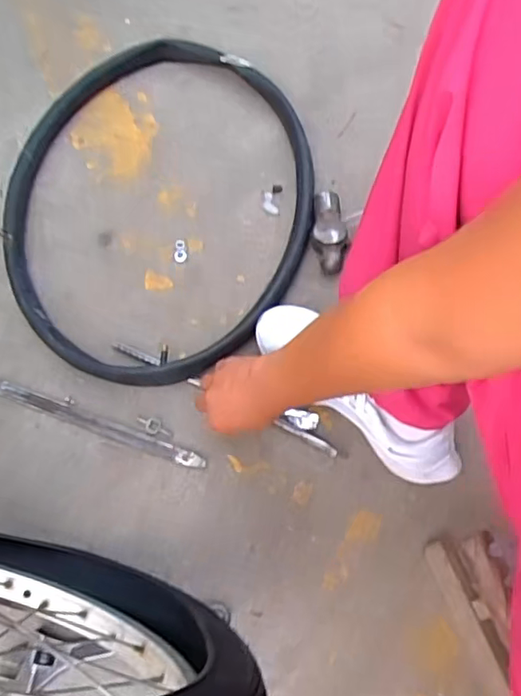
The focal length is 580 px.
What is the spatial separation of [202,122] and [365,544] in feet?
1.90

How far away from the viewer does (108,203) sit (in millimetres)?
788

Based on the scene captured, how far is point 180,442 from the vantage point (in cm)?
68.1

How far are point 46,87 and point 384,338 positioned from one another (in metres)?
0.72

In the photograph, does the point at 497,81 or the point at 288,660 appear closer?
the point at 497,81

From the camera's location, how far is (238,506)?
66.0cm

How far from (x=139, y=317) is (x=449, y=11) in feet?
1.64

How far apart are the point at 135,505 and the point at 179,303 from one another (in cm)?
24.5

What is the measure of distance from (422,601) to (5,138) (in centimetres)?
79.8

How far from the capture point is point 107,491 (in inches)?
26.46

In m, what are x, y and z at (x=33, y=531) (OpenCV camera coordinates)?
(-0.253, 0.204, 0.655)

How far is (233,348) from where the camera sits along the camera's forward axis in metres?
0.69

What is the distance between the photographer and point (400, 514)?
63.8 cm

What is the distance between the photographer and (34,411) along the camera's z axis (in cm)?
70.6

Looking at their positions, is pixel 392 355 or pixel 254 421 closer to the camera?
pixel 392 355

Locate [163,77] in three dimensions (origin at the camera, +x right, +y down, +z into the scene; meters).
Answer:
(-0.135, -0.377, 0.805)

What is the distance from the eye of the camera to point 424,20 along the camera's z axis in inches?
33.03

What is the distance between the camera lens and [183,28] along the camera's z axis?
2.916 ft

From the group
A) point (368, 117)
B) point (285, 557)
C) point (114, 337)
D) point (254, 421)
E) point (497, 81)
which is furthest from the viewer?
point (368, 117)

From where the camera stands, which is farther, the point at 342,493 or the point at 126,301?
the point at 126,301

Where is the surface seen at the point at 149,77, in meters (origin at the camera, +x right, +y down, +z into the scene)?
(-0.156, -0.380, 0.809)

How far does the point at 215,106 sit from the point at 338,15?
0.25m

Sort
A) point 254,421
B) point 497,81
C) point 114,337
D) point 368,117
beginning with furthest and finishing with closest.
point 368,117 → point 114,337 → point 254,421 → point 497,81
